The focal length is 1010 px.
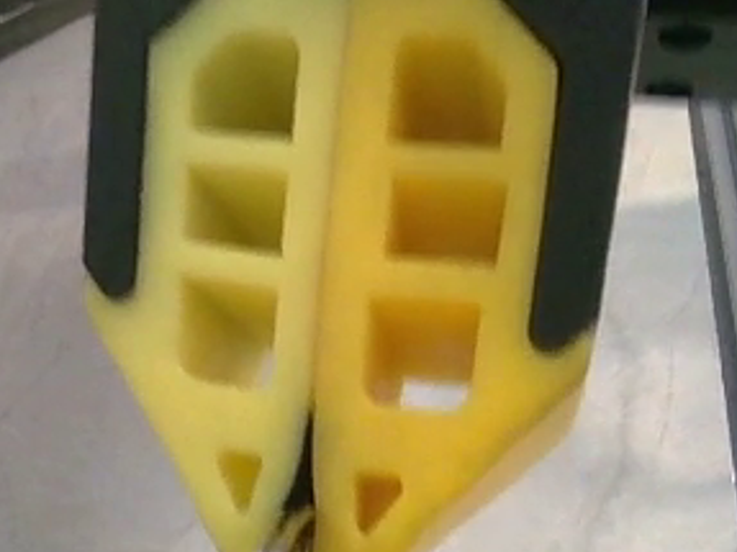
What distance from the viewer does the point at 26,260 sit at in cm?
40.1

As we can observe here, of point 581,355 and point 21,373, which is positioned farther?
point 21,373

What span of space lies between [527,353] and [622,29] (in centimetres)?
2.9

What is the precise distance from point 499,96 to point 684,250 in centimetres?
34.2

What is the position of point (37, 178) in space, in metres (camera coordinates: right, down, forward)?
(-0.148, -0.044, 0.440)

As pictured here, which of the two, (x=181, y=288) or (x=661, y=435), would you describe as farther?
(x=661, y=435)

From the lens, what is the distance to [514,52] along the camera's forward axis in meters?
0.091

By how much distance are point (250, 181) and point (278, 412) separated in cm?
2.2

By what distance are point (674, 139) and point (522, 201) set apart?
1.321 feet

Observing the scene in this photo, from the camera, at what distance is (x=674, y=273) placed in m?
0.406

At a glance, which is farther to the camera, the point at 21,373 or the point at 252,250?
the point at 21,373

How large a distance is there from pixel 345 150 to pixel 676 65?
65 millimetres

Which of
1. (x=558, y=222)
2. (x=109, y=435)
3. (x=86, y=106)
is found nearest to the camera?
(x=558, y=222)

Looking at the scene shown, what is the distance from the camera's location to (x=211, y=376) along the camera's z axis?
0.102 metres

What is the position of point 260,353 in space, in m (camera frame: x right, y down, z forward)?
(-0.012, 0.008, 0.110)

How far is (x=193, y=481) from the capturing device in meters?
0.099

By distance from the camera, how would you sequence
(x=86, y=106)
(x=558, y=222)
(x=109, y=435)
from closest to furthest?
(x=558, y=222) < (x=109, y=435) < (x=86, y=106)

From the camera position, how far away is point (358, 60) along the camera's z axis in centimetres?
9.3

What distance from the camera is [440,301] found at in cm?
9.4

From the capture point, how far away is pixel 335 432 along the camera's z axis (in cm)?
9.6

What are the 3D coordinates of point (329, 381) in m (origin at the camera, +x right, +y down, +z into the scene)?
(-0.004, 0.010, 0.095)

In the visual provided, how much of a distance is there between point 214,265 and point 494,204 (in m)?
0.027

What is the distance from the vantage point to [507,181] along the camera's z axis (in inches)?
3.62
